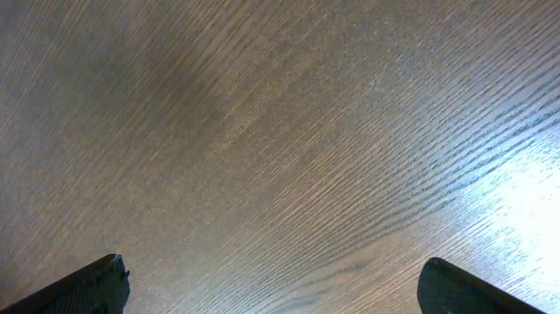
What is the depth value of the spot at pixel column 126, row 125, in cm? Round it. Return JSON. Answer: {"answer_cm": 24}
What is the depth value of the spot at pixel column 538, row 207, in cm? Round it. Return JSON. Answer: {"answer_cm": 21}
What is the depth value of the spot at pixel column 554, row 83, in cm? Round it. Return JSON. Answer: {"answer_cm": 19}
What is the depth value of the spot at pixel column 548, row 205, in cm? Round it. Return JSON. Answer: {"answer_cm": 21}
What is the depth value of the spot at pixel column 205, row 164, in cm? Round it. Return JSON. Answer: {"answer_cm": 23}
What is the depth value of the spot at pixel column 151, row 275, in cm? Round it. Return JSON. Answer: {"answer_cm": 27}
